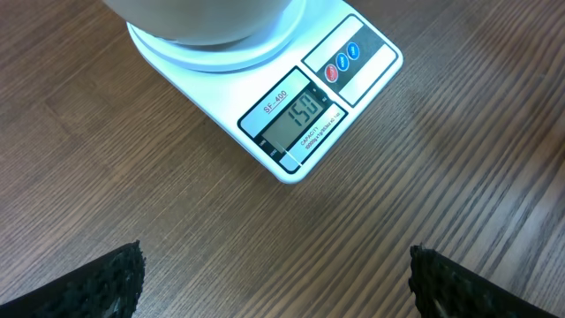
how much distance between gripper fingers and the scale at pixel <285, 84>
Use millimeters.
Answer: 152
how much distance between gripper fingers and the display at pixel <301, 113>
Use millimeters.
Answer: 138
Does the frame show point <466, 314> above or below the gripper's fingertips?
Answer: below
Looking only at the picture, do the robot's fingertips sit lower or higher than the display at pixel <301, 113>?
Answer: lower
